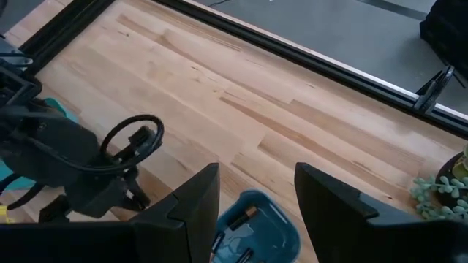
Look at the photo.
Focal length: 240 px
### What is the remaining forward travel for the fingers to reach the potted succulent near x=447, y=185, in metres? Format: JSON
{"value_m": 0.160}

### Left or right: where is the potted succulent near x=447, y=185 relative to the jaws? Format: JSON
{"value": "right"}

